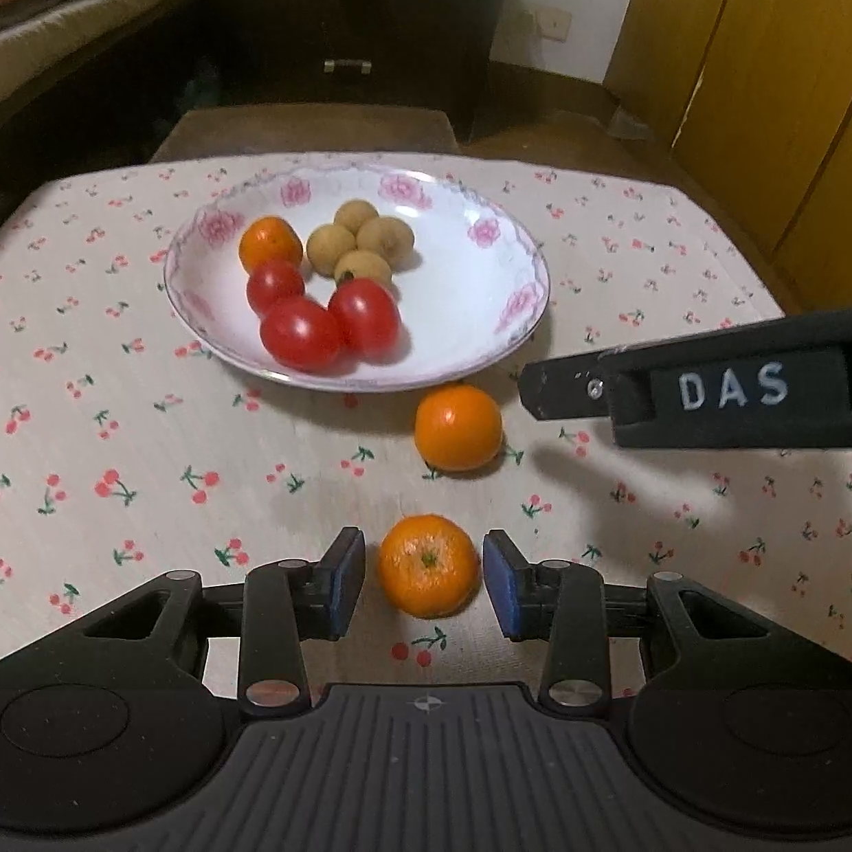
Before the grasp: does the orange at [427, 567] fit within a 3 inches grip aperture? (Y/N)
Y
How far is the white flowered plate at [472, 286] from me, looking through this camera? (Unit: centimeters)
The camera is 26.6 centimeters from the white flowered plate at [472, 286].
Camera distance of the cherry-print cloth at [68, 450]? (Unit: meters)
Looks like 0.180 meters.
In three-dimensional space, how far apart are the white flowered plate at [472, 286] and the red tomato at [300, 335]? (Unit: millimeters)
Best guess: 108 millimeters.
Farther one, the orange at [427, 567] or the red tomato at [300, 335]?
The red tomato lies farther out.
